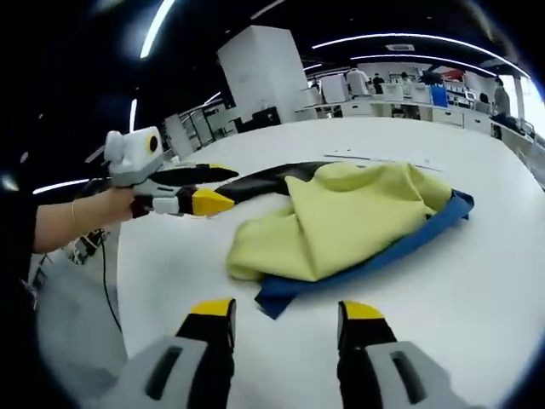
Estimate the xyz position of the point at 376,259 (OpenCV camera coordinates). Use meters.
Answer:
(0.088, 0.039, 0.150)

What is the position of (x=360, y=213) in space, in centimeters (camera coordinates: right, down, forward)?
(9.5, -0.6, 20.6)

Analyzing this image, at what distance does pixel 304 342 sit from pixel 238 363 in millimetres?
61

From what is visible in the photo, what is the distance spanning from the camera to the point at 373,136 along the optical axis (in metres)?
0.478

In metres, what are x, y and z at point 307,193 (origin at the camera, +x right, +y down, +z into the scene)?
(0.036, -0.034, 0.253)

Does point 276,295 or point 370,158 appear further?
point 370,158

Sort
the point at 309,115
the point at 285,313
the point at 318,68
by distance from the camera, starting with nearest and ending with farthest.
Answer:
1. the point at 285,313
2. the point at 309,115
3. the point at 318,68

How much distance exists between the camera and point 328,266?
0.506ft

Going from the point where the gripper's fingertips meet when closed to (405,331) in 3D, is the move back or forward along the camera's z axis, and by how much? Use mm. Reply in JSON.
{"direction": "back", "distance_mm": 30}

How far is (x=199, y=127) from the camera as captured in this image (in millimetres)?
5179

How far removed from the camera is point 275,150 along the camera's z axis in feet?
1.968

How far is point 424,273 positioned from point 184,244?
0.353 metres

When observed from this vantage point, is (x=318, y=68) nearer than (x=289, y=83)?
No

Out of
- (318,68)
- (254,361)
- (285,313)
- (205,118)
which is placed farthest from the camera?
(205,118)

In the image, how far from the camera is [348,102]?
176.5 centimetres

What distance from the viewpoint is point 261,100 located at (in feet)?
7.942

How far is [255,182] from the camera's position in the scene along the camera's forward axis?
356mm

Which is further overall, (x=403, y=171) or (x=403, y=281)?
(x=403, y=171)

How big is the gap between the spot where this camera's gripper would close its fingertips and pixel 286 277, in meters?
0.041

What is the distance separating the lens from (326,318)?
0.134 metres

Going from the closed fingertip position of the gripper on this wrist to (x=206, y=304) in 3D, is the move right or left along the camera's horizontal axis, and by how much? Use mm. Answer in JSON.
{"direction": "left", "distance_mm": 55}

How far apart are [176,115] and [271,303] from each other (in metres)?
6.668

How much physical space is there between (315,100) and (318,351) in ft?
8.760

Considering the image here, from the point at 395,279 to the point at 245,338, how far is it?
150 mm

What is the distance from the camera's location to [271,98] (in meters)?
2.319

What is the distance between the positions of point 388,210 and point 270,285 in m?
0.161

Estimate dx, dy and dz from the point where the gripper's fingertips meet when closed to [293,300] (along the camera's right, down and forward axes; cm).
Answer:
(-0.1, 2.3, 3.0)
